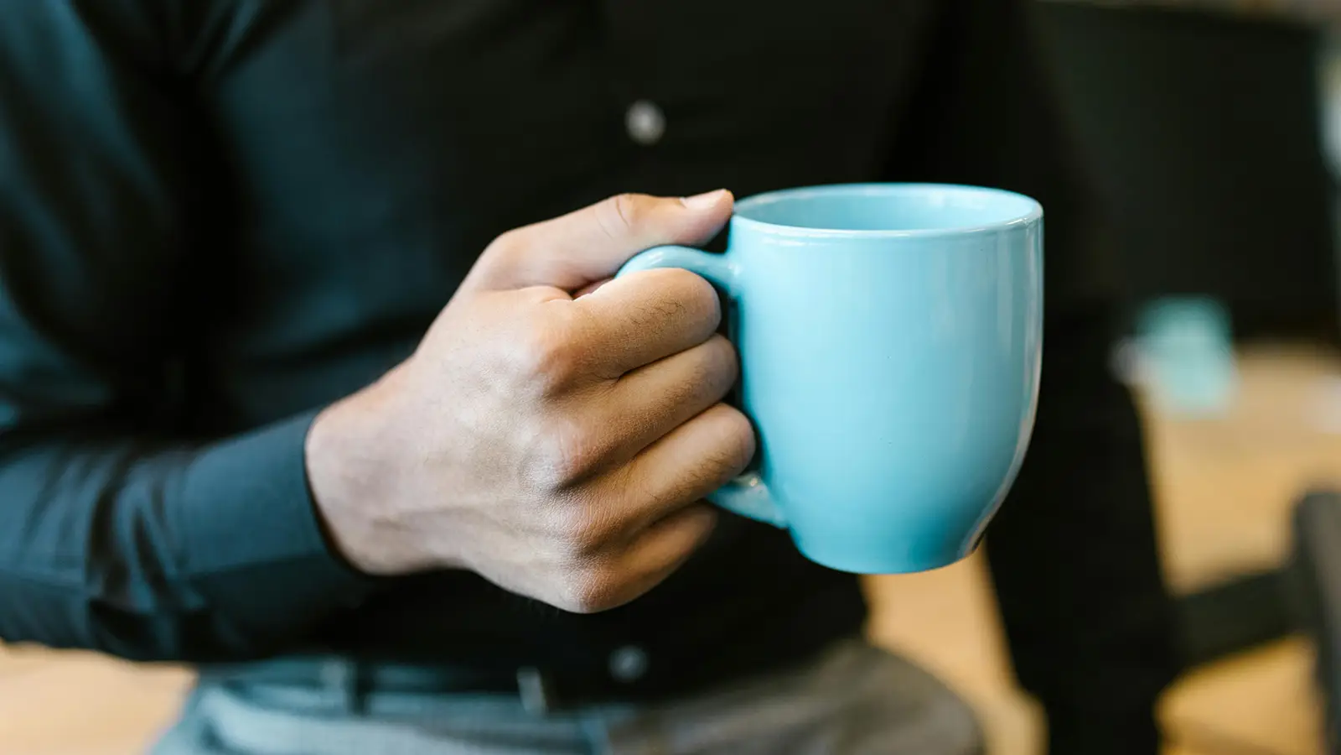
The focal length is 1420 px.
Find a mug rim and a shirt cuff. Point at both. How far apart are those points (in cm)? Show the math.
Mug rim: at (882, 190), depth ≈ 42.6 cm
Shirt cuff: at (261, 538), depth ≈ 44.2 cm
Offset in the image plane ≈ 21.8 cm
Depth offset = 44.2 - 42.6 = 1.6 cm
Straight-line distance = √(offset in the image plane² + depth offset²) = √(21.8² + 1.6²) = 21.9 cm
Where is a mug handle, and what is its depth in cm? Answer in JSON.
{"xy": [724, 281], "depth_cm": 37.9}
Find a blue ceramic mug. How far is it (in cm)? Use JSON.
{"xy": [882, 361], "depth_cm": 35.6}
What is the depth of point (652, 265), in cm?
36.9
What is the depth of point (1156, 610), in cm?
58.9
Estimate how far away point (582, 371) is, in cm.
36.1
